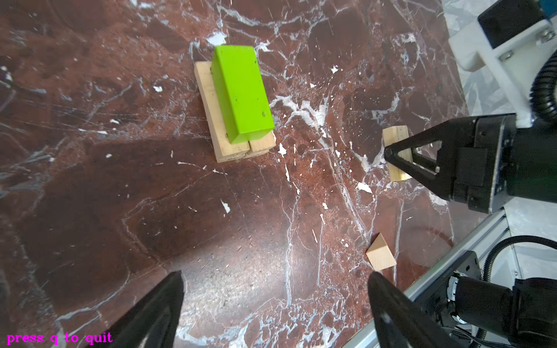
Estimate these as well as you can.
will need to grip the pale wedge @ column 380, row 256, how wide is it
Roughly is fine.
about 30mm
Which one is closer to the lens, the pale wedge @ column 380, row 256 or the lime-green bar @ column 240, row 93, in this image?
the lime-green bar
